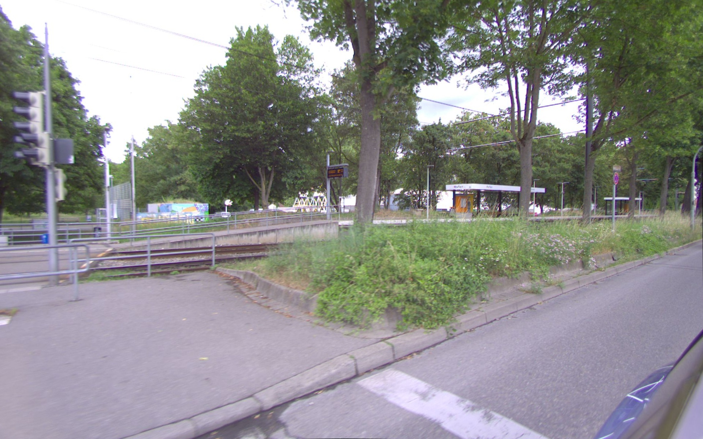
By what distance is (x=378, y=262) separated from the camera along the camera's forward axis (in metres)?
5.11

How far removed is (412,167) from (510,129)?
37.8 ft

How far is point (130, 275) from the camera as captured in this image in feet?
30.1

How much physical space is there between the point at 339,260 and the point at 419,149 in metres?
31.7

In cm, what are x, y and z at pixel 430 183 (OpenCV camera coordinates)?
(786, -292, 3422)

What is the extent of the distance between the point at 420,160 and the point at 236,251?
1032 inches

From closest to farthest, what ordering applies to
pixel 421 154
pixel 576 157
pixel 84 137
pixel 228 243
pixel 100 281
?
pixel 100 281, pixel 228 243, pixel 84 137, pixel 421 154, pixel 576 157

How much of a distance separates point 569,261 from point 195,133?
58.9 ft

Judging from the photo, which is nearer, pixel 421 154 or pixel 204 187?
pixel 204 187

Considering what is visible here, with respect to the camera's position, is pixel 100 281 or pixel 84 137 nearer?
pixel 100 281

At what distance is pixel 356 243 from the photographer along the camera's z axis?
5664mm

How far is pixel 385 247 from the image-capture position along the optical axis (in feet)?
16.9

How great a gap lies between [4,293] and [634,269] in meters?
14.8

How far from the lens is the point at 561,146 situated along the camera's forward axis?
49.2 m

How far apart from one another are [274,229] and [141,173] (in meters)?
43.7

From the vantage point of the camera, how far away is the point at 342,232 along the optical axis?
5637 mm

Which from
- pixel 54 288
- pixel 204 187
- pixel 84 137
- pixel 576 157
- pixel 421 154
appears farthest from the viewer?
pixel 576 157

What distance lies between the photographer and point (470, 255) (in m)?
6.36

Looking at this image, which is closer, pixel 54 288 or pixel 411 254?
pixel 411 254

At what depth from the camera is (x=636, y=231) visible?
45.5ft

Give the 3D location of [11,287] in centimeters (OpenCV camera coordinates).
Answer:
(-673, 139, 728)

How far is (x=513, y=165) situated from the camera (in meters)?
39.2

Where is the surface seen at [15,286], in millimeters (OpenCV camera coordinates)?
(-6698, 1390, 7337)
